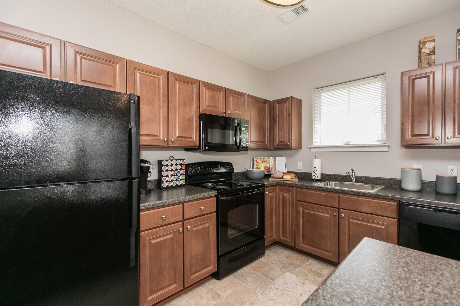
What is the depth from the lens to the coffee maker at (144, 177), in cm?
191.4
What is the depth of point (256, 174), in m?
2.971
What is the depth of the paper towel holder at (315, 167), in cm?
294.9
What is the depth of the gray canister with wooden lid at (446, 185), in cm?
192.8
